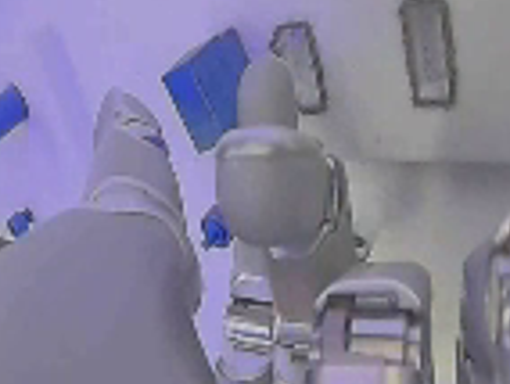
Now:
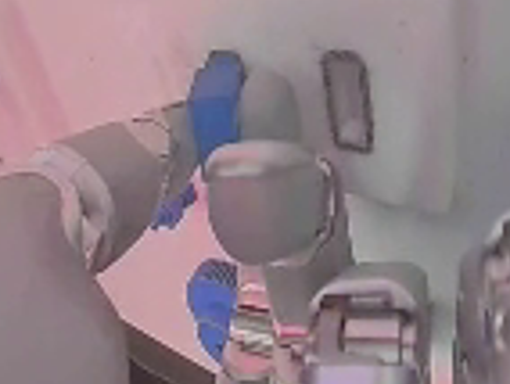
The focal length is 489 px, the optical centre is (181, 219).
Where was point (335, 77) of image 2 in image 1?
[415, 25]
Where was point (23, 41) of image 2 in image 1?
[63, 67]
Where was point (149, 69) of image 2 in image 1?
hidden
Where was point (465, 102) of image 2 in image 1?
out of view
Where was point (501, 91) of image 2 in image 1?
out of view
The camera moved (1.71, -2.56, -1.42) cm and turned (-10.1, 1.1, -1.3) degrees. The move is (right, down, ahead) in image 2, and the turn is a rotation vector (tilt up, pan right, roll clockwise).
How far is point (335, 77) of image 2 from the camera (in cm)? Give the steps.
In image 1: (415, 25)
Lens distortion: too large to triangulate
Estimated depth: about 11.3 cm
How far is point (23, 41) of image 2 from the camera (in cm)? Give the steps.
In image 1: (63, 67)
Lens distortion: too large to triangulate
Estimated depth: about 20.9 cm
